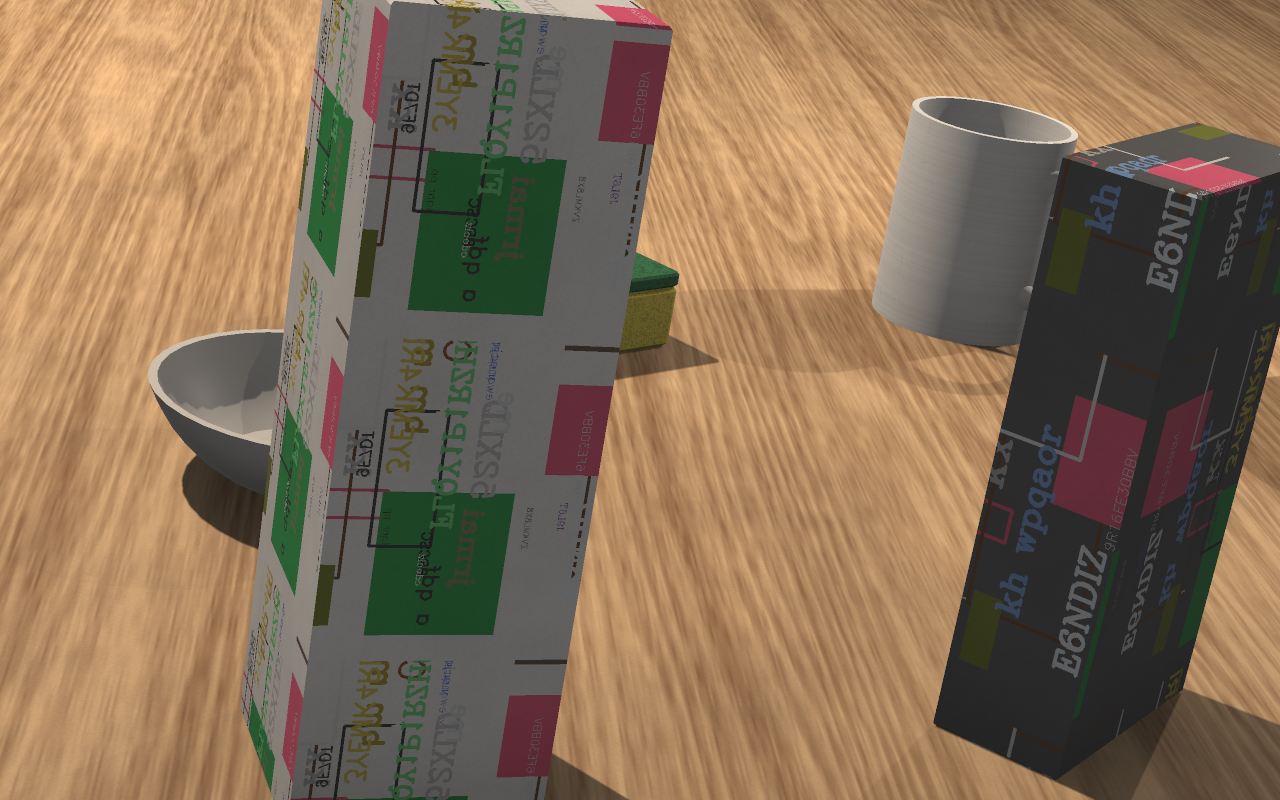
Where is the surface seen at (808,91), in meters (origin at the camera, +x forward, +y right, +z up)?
(1.502, 0.105, 0.193)

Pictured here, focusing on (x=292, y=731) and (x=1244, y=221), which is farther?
(x=1244, y=221)

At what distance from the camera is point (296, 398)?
600 millimetres

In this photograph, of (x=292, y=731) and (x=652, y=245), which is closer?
(x=292, y=731)

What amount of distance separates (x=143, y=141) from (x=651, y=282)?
0.31 metres

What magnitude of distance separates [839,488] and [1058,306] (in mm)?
229

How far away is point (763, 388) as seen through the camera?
0.97 metres

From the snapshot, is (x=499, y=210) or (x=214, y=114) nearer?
(x=499, y=210)

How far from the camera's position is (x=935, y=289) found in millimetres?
1061

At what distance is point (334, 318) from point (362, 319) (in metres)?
0.02

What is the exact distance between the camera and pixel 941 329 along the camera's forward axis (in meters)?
1.06

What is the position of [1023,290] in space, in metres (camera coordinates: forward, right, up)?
(1.065, 0.170, 0.049)

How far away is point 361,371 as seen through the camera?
0.56 m

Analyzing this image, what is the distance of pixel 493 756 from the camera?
60.6 centimetres

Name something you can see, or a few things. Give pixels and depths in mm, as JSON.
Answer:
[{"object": "mug", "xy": [969, 219], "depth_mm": 1047}]

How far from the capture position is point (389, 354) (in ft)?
1.82

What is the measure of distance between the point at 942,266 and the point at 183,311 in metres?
0.33

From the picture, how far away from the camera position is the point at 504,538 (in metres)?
0.58
